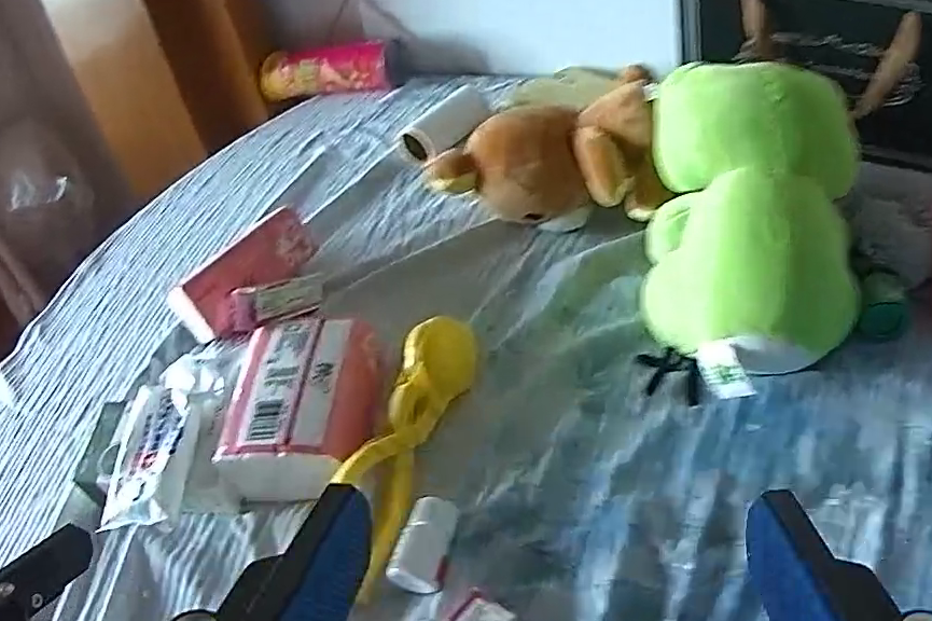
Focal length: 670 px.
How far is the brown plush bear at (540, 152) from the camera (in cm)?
52.0
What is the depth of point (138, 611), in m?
0.344
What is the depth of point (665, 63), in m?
0.711
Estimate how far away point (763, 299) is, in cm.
35.7
